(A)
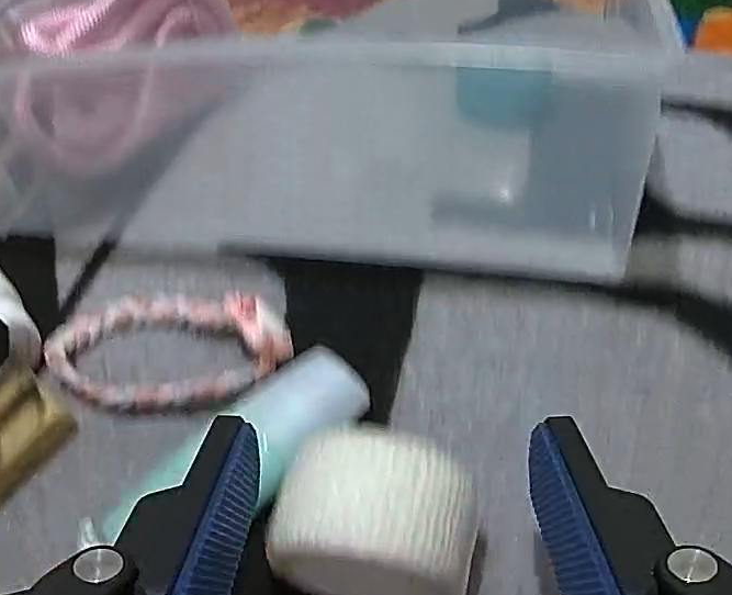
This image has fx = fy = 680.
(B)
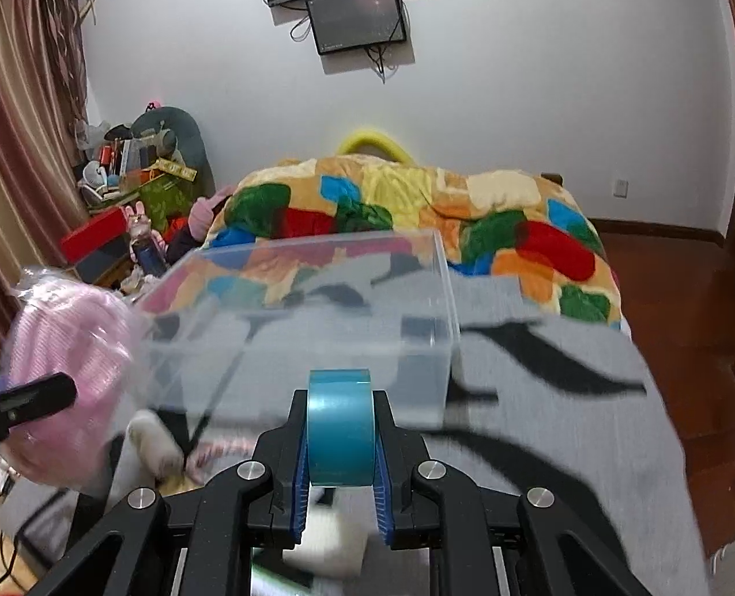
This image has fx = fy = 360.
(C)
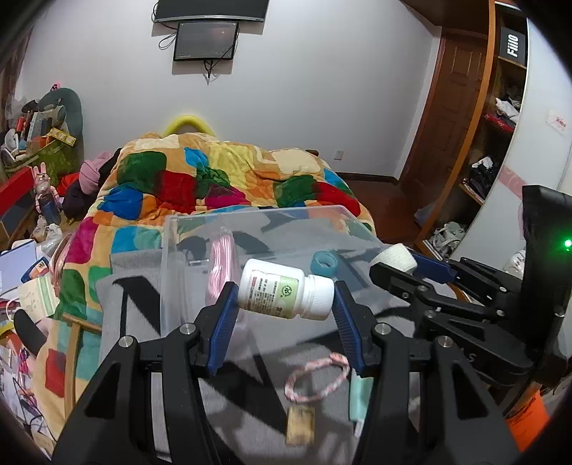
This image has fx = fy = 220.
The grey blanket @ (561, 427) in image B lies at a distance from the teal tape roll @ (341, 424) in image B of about 18 cm.
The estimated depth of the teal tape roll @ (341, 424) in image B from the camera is 9 cm.
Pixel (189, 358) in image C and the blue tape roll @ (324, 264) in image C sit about 25 cm from each other.
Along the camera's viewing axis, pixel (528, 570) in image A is 13 cm out.
